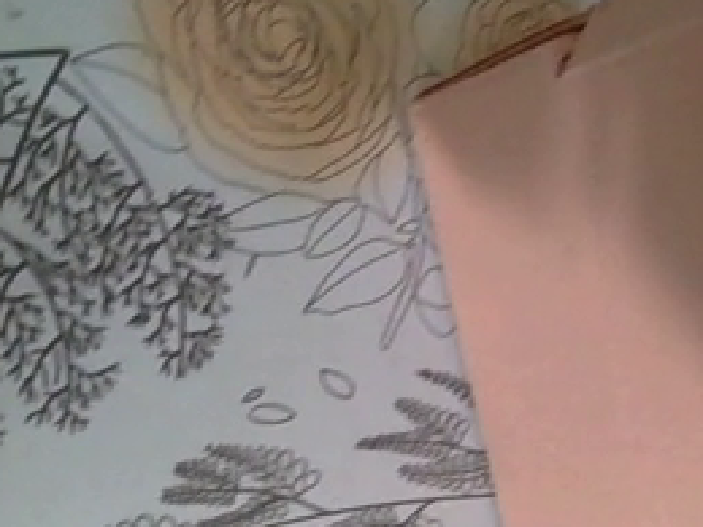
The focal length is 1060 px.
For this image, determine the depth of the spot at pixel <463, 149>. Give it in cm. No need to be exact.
14
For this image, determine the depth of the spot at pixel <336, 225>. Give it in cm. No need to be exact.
15
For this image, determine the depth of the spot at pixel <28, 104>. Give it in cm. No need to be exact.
13
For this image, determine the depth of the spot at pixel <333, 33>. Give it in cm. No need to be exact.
15
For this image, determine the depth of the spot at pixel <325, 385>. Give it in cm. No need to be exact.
14
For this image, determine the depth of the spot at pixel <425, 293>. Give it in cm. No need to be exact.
15
